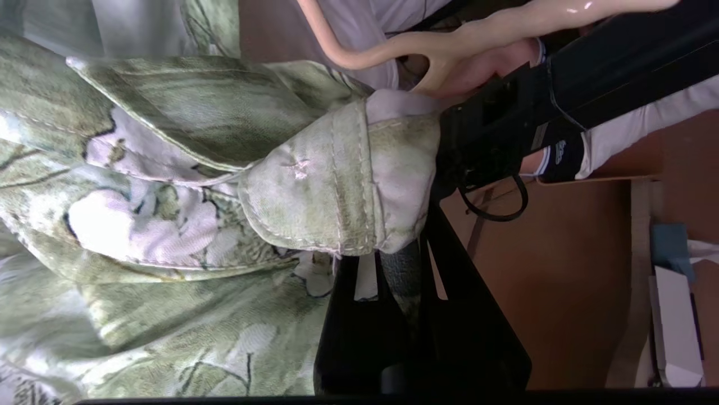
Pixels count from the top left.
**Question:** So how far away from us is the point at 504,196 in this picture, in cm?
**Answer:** 130.4 centimeters

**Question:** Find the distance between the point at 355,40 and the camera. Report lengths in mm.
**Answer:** 494 millimeters

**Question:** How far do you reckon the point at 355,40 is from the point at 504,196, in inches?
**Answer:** 38.9 inches

